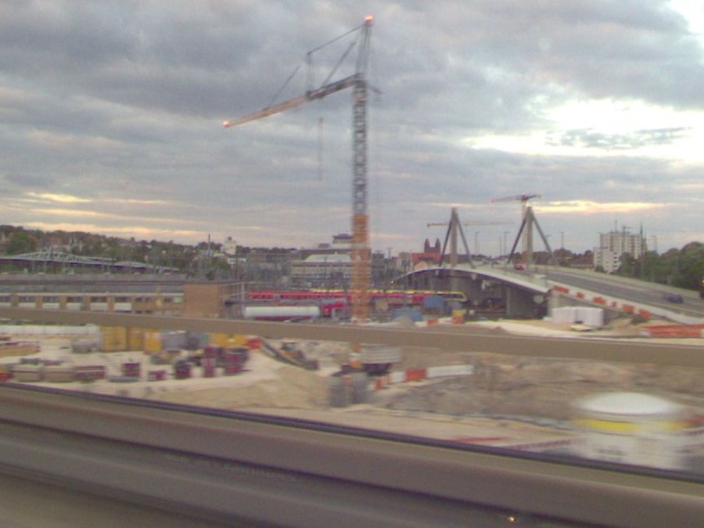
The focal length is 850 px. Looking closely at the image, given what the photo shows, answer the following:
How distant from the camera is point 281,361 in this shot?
7970cm

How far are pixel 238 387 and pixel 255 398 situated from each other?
1492 millimetres

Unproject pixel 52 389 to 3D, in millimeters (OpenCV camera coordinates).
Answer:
(-21484, 8657, 62008)

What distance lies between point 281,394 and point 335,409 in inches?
195

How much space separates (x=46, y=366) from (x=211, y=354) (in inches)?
478

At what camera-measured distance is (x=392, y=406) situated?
62.5 m

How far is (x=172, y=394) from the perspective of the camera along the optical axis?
61511 mm

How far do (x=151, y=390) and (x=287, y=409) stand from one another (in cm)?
996

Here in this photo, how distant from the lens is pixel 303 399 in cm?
6480

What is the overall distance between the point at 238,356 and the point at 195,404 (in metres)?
7.55

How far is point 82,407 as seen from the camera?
2352 inches

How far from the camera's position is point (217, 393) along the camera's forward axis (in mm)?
62599

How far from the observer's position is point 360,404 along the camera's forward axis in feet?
209

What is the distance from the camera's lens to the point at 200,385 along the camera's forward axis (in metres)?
63.0

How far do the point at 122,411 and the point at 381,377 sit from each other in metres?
27.9

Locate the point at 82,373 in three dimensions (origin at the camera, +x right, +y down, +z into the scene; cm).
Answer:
(-2056, 806, 6584)

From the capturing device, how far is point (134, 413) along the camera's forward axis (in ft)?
192

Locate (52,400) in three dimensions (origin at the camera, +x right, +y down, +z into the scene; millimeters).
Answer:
(-21166, 9327, 61112)
